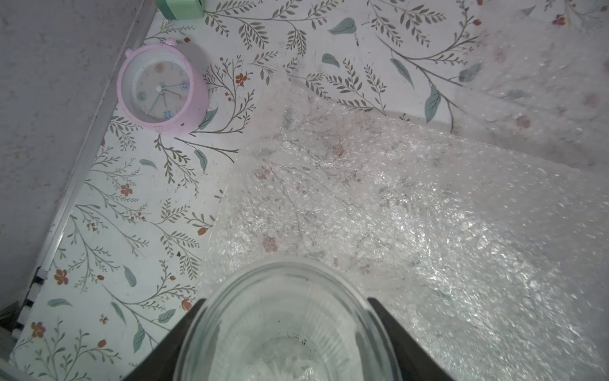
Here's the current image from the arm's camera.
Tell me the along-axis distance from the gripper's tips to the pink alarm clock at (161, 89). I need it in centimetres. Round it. 18 centimetres in the pointing direction.
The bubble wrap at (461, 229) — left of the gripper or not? No.
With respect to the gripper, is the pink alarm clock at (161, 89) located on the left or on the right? It's left for the pink alarm clock at (161, 89).
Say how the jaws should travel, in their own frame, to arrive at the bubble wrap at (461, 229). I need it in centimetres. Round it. It's 18 centimetres to the right, 5 centimetres down and 12 centimetres forward.
